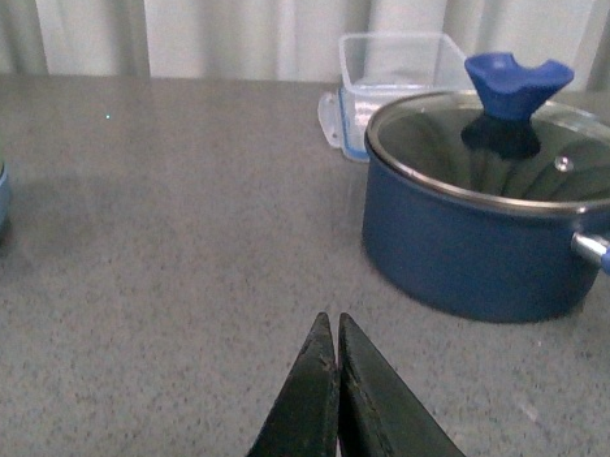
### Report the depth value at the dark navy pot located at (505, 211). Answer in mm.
271

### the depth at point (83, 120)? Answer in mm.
579

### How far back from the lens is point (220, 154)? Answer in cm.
51.3

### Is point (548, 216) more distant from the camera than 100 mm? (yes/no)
Yes.

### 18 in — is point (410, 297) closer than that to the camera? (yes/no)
Yes.

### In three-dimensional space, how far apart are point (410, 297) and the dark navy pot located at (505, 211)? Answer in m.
0.096

